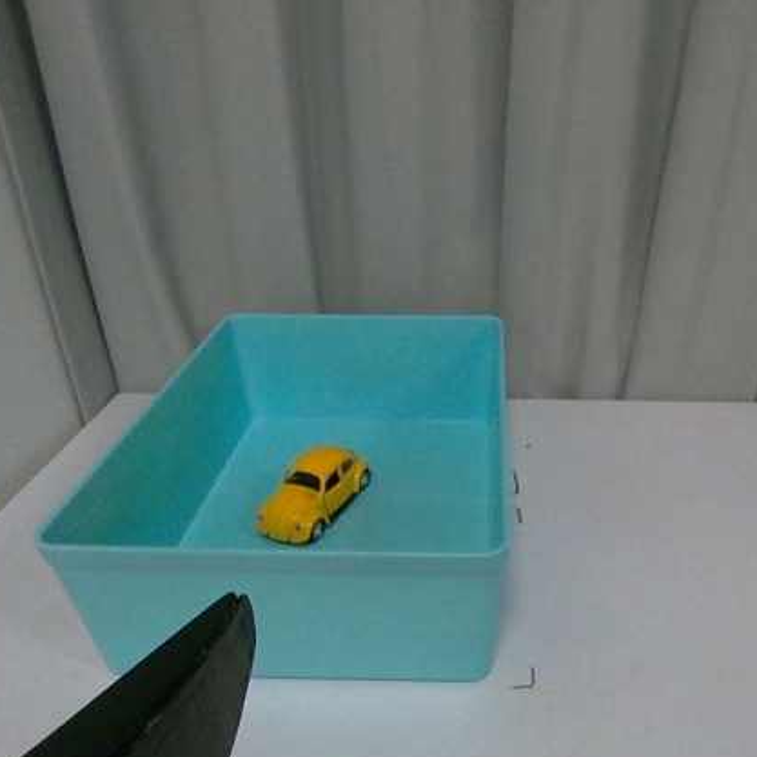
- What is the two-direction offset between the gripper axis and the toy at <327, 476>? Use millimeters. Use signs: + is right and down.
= (-109, 206)
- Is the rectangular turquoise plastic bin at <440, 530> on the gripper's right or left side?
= left
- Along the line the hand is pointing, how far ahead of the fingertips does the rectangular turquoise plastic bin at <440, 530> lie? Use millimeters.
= 346
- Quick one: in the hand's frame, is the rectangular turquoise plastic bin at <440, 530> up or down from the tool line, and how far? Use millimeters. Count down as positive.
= 245
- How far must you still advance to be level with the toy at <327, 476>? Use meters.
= 0.357
